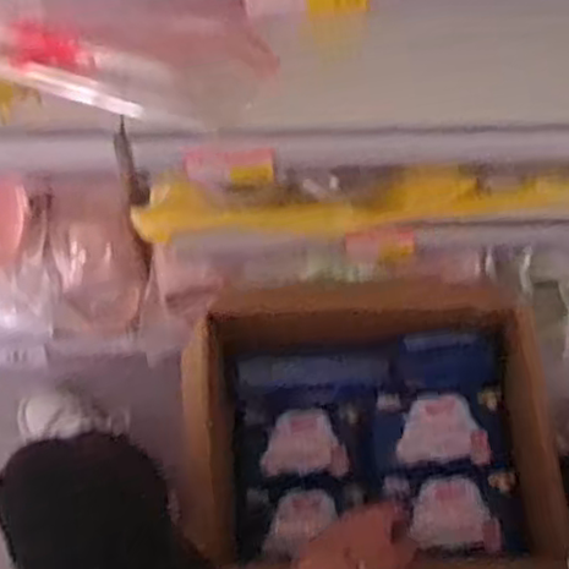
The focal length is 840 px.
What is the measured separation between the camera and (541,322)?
1038 millimetres

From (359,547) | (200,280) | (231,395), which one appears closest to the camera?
(359,547)

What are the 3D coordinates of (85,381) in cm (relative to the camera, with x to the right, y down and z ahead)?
(-26.2, 12.7, 114.8)

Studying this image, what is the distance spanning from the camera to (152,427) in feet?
3.61

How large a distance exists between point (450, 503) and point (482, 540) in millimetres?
45

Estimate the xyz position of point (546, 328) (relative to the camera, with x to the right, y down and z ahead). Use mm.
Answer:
(330, 56, 1039)

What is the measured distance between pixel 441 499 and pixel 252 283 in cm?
41.2

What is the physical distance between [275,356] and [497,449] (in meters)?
0.26

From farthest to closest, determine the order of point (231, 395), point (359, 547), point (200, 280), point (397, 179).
point (200, 280)
point (231, 395)
point (397, 179)
point (359, 547)

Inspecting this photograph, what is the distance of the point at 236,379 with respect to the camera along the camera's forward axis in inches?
36.63

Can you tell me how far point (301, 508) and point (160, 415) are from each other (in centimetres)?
25.9

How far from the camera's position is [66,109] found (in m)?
0.70

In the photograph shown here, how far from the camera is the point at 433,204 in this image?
2.764 feet

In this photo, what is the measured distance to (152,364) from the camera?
42.03 inches

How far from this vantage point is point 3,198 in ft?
3.42

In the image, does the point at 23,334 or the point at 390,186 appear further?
the point at 23,334

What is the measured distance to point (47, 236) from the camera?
106.9cm

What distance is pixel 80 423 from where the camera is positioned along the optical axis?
113.5cm

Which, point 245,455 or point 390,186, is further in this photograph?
point 245,455

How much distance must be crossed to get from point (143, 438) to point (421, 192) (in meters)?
0.51

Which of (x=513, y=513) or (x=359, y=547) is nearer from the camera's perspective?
(x=359, y=547)

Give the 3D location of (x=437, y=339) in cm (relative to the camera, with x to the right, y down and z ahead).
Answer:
(16.0, 5.8, 87.2)

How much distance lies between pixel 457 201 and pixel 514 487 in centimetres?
29.3
